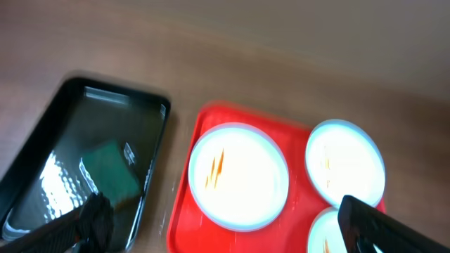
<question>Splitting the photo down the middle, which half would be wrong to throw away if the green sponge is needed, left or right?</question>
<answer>Left.</answer>
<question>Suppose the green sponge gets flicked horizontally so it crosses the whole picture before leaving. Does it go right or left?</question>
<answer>Right.</answer>
